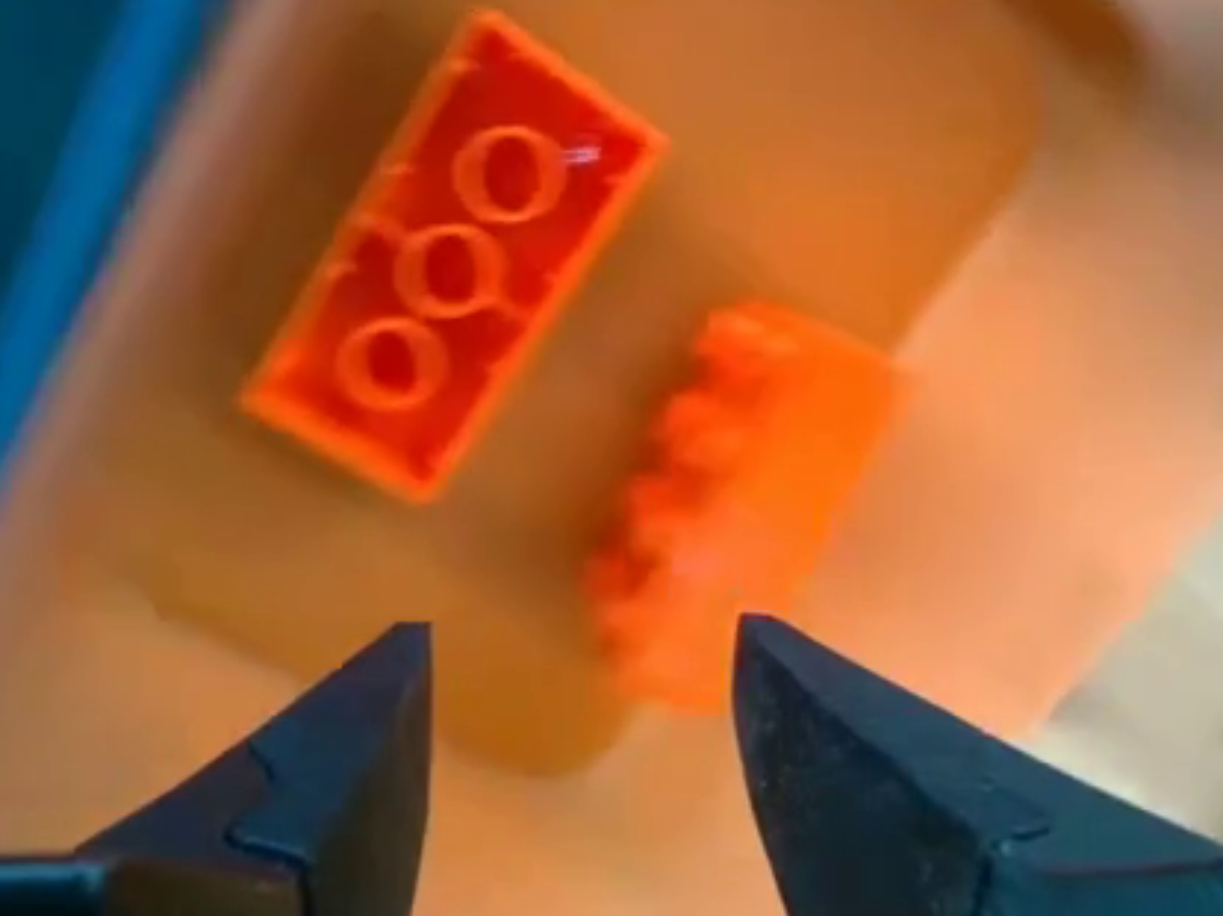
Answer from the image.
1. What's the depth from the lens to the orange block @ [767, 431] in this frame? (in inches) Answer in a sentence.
The orange block @ [767, 431] has a depth from the camera of 6.2 in.
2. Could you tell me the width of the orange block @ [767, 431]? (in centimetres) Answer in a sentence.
The orange block @ [767, 431] has a width of 3.4 cm.
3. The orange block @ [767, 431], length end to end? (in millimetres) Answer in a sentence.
A ruler laid along the orange block @ [767, 431] would read about 70 mm.
